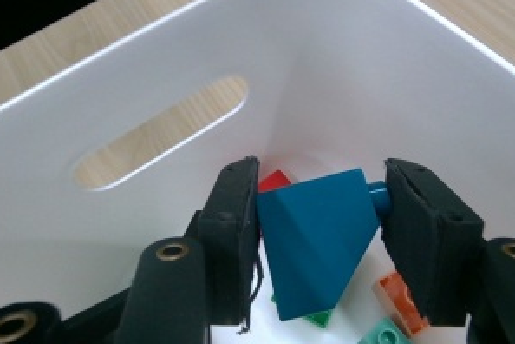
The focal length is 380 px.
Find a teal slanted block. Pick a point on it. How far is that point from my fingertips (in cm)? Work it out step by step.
Where the fingertips would meet: at (318, 185), depth: about 11.2 cm
Teal slanted block: at (318, 221), depth: about 9.0 cm
Ahead = object depth - fingertip depth = 9.0 - 11.2 = -2.2 cm
Right of the fingertips: about -0.2 cm
Down from the fingertips: about 0.7 cm
Distance = sqrt(ahead^2 + right^2 + down^2) = sqrt((-2.2)^2 + (-0.2)^2 + 0.7^2) = 2.3 cm
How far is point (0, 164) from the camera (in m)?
0.126
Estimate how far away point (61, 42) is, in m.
0.344
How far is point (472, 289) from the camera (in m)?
0.071
